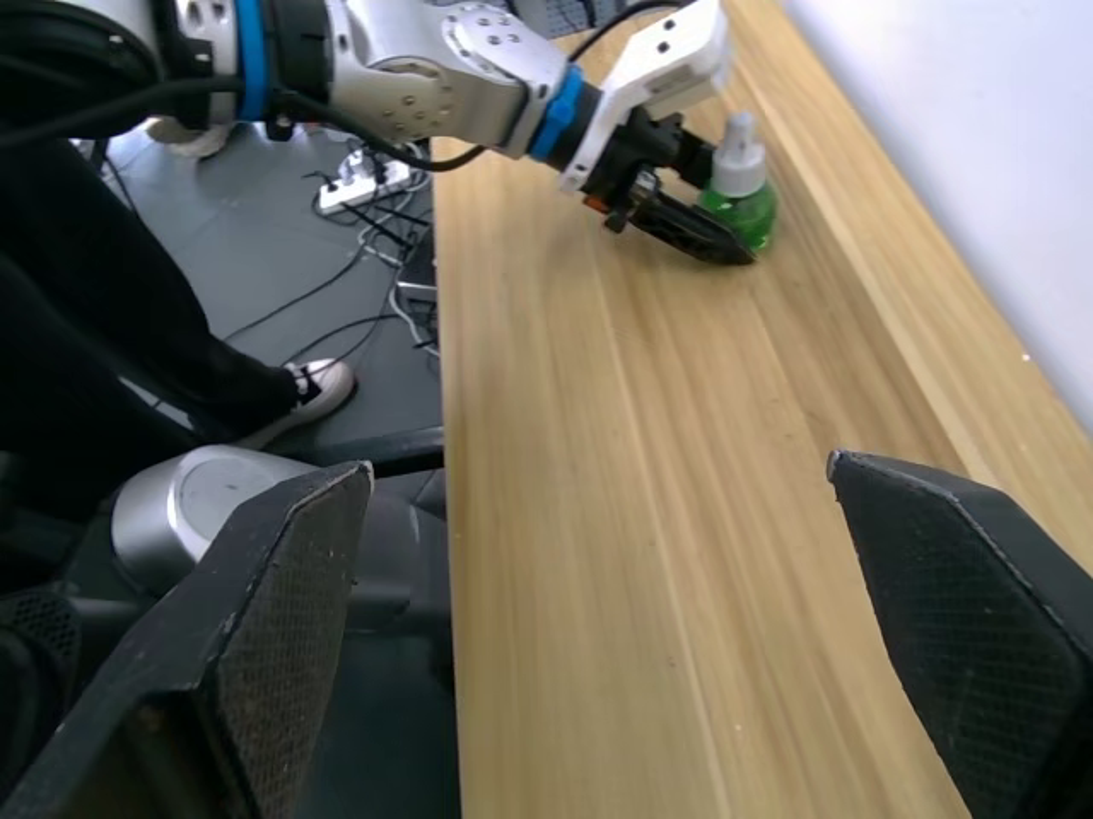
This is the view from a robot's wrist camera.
From the viewpoint of this photo, the bottle at x=738, y=197 is 15 inches away.
The span of the white cap at x=742, y=154 from edge to edge is 1 inch.
The camera depth at the white cap at x=742, y=154 is 14 inches.
The direct distance between the bottle at x=738, y=197 and the white cap at x=742, y=154 works out to 1 inch.
